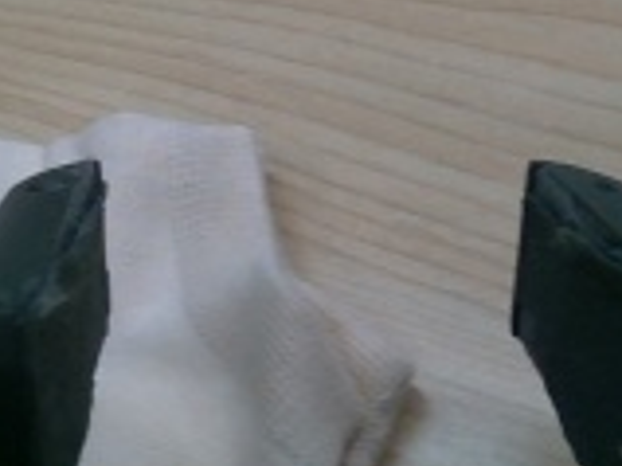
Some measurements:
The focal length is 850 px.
[INFO] point x=267, y=291 distance from viewpoint (cm): 12.8
[INFO] point x=361, y=107 distance from viewpoint (cm): 17.4
[INFO] larger camera distance point x=88, y=88 or point x=56, y=346: point x=88, y=88
